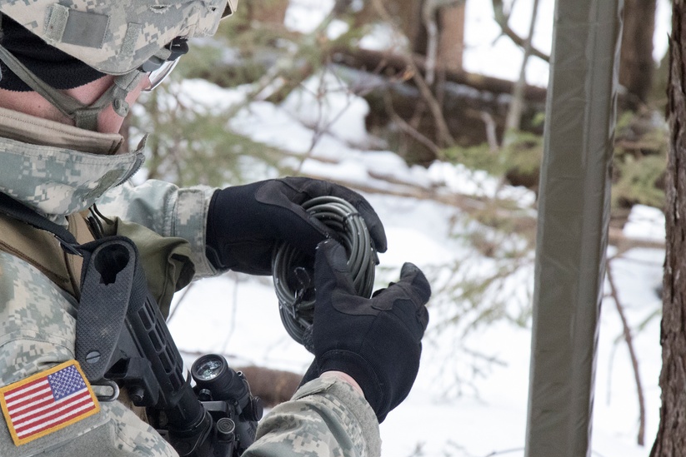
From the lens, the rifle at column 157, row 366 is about 1.30 m away.
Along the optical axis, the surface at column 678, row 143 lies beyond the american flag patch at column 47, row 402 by 0.36 m.
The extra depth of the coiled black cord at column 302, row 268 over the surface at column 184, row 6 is 0.24 m.
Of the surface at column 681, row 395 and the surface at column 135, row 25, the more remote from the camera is the surface at column 681, row 395.
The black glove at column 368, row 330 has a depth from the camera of 1.30 m.
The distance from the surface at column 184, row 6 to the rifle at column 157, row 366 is 0.36 m.
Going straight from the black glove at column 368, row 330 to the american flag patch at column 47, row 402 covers 0.37 m.
